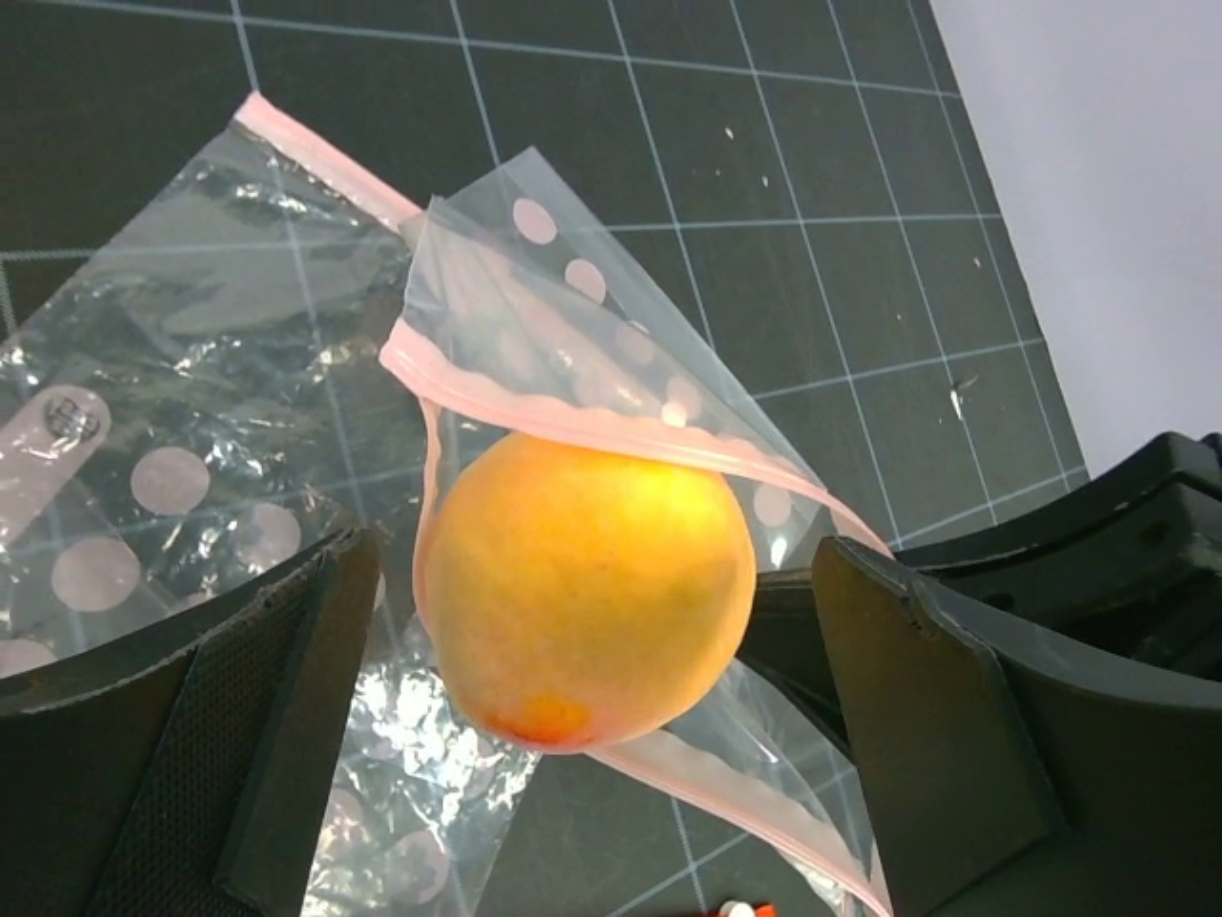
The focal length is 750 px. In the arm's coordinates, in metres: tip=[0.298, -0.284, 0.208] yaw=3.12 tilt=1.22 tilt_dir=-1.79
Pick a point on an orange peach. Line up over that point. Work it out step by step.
Orange peach: at (583, 583)
Going straight down, the gripper lands at: (595, 554)
Error right in the image ≈ -0.001 m
Error up in the image ≈ -0.006 m
Image right, in the arm's axes = (cos(yaw), sin(yaw)) = (cos(3.12), sin(3.12)) = (-1.000, 0.022)
Image up, in the arm's axes = (-sin(yaw), cos(yaw)) = (-0.022, -1.000)
Move = error right · image right + error up · image up = -0.001 · (-1.000, 0.022) + (-0.006) · (-0.022, -1.000) = (0.001, 0.006) m
Goal = tip + move = (0.298, -0.284) + (0.001, 0.006) = (0.299, -0.278) m
Length of the move = √(0.001² + 0.006²) = 0.006 m
Already lined up (within 0.02 m)? 0.006 < 0.02, so yes
